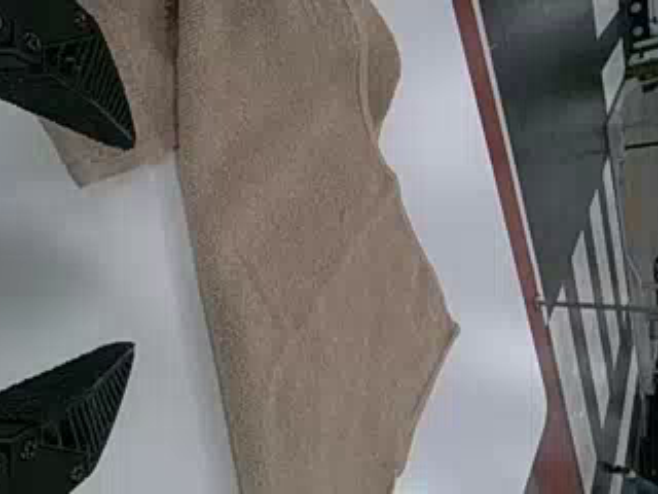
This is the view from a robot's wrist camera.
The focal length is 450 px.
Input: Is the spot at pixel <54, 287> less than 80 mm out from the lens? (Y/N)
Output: N.
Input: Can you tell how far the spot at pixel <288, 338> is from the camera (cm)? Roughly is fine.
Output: 29
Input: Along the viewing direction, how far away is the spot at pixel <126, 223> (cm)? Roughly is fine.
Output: 22
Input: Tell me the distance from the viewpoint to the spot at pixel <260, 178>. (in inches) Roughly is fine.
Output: 11
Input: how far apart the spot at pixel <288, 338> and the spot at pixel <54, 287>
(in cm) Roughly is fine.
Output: 14
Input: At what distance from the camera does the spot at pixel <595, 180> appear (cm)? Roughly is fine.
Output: 520
